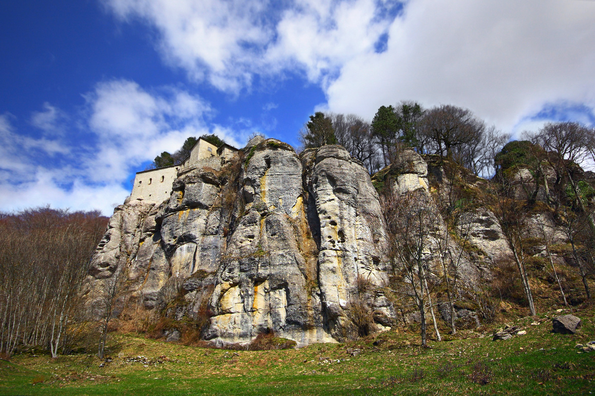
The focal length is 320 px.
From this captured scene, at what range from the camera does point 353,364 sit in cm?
1588

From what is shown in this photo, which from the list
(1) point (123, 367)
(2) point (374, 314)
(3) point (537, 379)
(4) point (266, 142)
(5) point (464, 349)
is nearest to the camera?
(3) point (537, 379)

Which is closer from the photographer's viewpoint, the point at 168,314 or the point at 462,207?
the point at 168,314

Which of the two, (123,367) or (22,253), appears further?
(22,253)

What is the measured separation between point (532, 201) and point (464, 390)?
28834 mm

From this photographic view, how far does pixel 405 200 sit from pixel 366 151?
1879cm

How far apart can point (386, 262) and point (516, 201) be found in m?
14.5

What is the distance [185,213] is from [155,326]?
11374mm

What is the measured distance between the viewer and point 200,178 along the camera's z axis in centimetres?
3359

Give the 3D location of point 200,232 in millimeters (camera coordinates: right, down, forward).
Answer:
(-9528, 3419, 31234)

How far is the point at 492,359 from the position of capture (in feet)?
39.3

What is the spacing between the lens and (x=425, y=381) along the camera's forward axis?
36.4ft

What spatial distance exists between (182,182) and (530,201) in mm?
35310

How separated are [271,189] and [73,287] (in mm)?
17243

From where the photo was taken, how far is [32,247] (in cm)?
2709

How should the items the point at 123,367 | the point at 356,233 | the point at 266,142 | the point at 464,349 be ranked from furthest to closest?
the point at 266,142, the point at 356,233, the point at 123,367, the point at 464,349

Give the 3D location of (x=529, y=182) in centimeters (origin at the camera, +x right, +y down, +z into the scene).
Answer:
(2440, -164, 3362)

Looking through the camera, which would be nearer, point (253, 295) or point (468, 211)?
point (253, 295)

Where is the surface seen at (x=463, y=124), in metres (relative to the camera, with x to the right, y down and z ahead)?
(21.35, -9.39, 41.00)

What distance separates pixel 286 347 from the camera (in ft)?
67.8

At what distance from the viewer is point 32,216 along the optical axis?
156ft

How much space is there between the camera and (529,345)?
511 inches

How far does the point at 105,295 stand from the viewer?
2802 cm
